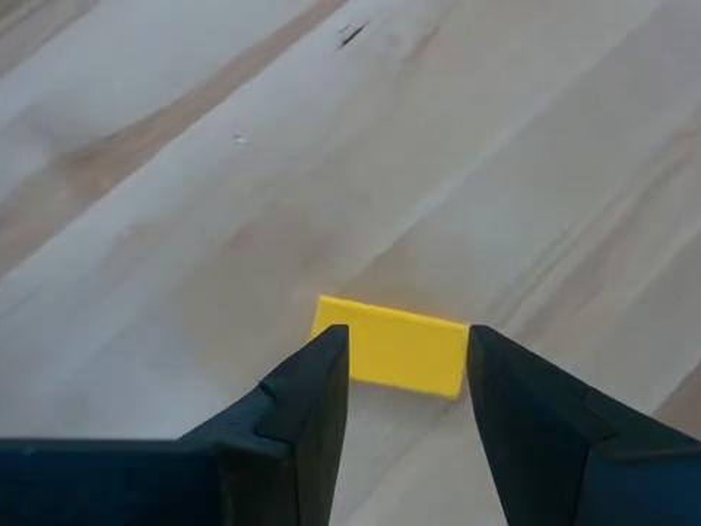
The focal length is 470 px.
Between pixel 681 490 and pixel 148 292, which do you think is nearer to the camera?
pixel 681 490

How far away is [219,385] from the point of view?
7.61 inches

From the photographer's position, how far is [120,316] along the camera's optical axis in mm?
186

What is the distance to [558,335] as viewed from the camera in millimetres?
204

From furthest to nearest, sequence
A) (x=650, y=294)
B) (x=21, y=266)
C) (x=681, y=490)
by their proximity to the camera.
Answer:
(x=650, y=294), (x=21, y=266), (x=681, y=490)

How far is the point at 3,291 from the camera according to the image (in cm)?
18.2

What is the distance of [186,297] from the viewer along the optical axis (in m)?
0.189

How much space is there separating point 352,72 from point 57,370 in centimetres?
16.6

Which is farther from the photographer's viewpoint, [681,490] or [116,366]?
[116,366]

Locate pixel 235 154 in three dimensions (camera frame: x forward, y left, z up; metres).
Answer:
(0.192, 0.046, 0.043)

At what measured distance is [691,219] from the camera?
0.212m

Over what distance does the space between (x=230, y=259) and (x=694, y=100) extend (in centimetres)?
22.3

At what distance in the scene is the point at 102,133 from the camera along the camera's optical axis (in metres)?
0.187

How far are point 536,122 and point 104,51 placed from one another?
180mm

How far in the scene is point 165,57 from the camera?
7.48 inches

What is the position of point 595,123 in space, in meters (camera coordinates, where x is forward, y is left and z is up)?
(0.208, -0.111, 0.063)

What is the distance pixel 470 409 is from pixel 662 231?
12.0cm

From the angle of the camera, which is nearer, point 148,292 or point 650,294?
point 148,292

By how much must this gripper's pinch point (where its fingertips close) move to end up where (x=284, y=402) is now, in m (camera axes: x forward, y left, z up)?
(-0.040, 0.025, 0.000)

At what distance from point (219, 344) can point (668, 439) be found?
6.41 inches

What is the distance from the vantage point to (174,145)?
0.622 ft

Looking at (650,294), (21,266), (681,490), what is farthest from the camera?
(650,294)

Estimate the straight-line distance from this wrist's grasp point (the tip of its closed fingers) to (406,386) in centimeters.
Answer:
7.8

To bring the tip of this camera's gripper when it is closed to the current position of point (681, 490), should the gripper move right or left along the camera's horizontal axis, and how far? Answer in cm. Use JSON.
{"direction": "right", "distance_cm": 1.7}

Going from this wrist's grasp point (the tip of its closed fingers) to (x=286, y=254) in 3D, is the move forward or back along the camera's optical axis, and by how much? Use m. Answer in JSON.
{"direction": "forward", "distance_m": 0.085}

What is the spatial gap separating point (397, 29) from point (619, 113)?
0.108 meters

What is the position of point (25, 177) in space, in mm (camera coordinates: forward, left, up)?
(183, 123, 32)
